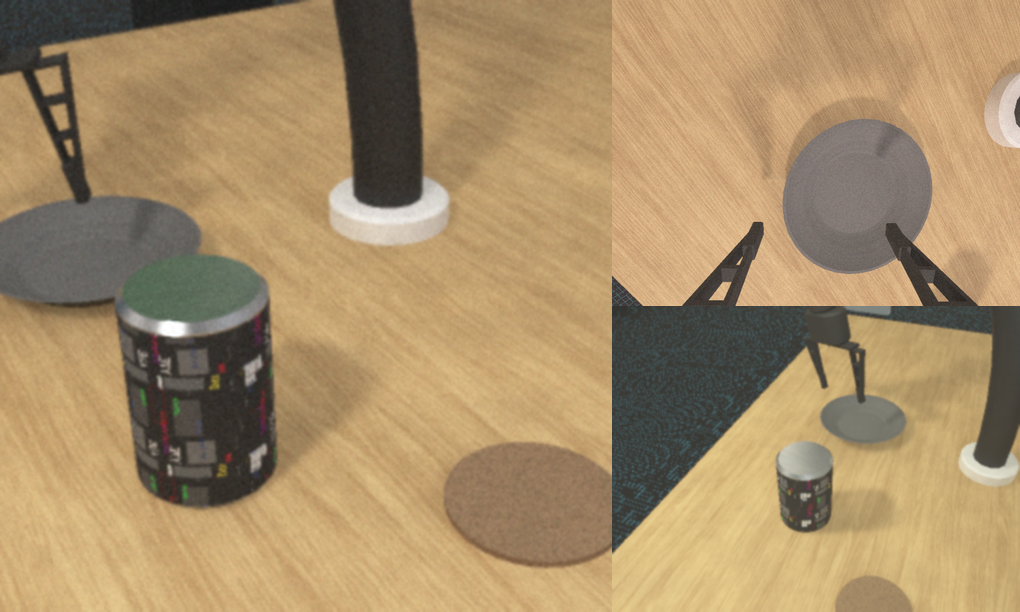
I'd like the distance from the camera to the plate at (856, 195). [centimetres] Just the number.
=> 23.9
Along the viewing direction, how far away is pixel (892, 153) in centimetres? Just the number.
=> 23.5
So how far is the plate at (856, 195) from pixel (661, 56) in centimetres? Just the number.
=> 22.3
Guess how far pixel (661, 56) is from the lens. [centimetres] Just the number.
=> 18.9
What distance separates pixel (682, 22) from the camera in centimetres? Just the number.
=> 18.9
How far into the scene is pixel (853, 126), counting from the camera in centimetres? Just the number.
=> 21.1
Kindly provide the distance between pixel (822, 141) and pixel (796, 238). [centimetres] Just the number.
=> 9.5
